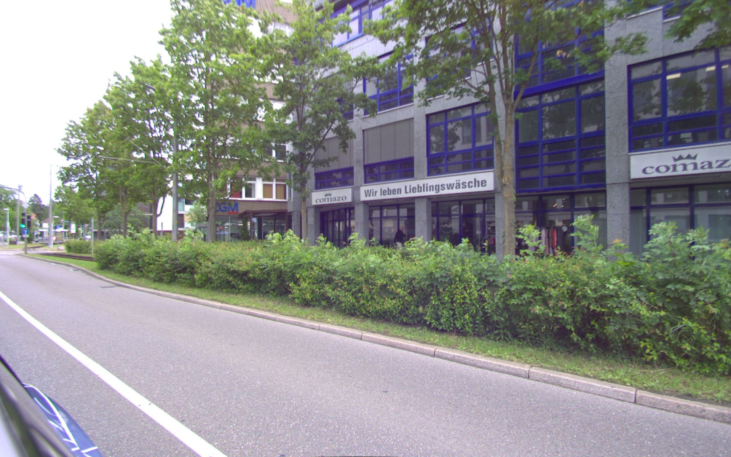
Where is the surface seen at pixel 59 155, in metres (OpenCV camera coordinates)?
(-27.25, -6.28, 34.47)

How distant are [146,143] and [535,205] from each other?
23.6m

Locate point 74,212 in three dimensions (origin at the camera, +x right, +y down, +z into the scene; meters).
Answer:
(-50.67, -2.48, 67.44)

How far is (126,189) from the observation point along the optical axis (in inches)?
1192

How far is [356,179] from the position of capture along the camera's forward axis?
19.8 meters

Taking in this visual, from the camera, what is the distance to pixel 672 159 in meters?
11.3

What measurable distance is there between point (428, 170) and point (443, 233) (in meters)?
3.96

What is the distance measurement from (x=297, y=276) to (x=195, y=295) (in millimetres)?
3310

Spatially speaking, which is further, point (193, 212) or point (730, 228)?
point (193, 212)

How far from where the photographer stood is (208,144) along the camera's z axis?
65.1 ft

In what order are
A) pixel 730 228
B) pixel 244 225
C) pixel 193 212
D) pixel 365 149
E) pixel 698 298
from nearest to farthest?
pixel 698 298
pixel 730 228
pixel 365 149
pixel 244 225
pixel 193 212

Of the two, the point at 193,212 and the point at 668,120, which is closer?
the point at 668,120

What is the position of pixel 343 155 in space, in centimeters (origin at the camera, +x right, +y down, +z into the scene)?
(-90, -375, 2058)

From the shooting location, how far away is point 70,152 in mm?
34190

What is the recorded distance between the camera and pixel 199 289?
10368 mm

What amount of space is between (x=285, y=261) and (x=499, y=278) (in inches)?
176

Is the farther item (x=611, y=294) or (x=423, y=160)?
(x=423, y=160)

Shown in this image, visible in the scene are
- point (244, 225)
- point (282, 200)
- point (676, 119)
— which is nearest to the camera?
point (676, 119)

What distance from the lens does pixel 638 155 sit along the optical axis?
11.9 m

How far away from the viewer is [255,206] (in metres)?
31.9

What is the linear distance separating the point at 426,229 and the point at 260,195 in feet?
63.0

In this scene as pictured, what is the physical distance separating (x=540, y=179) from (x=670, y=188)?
4.47 metres

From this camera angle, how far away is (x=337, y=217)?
2858 cm
